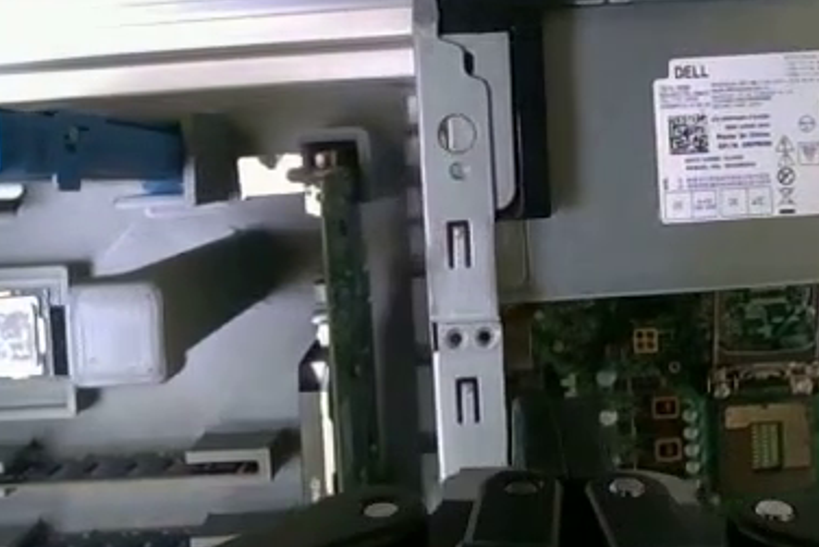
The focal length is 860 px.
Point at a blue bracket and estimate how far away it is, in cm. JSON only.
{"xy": [27, 147], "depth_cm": 22.5}
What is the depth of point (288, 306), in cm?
37.0
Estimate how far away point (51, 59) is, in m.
0.376
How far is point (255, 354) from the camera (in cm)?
37.0
